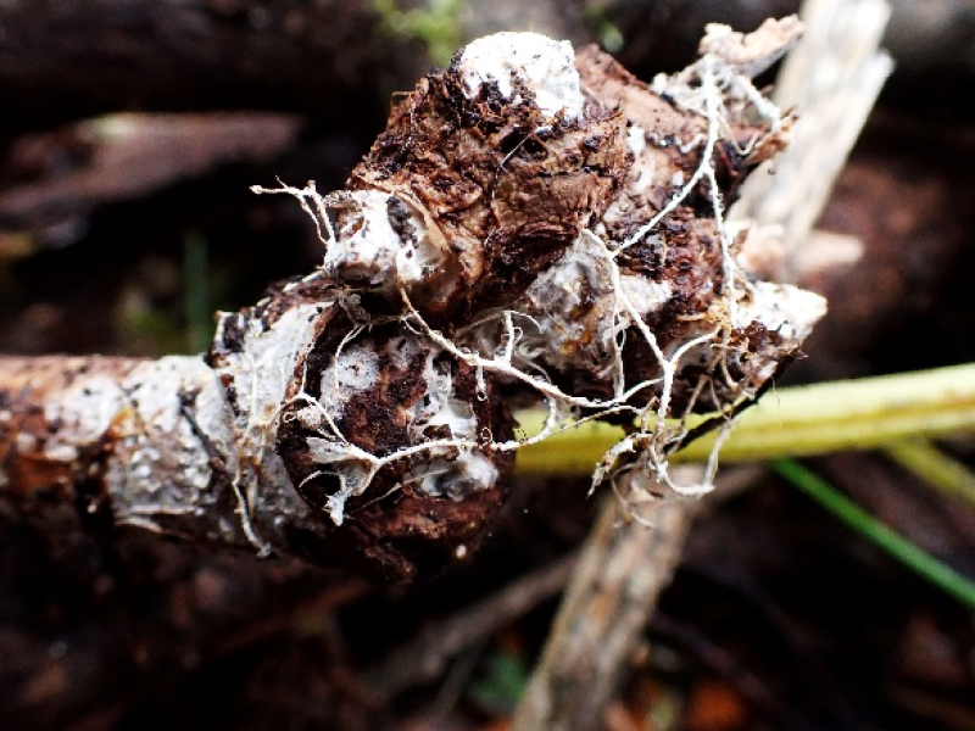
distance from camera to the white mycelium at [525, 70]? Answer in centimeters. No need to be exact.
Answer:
7
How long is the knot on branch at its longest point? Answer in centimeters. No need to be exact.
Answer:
4
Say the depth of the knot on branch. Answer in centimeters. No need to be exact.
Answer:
8
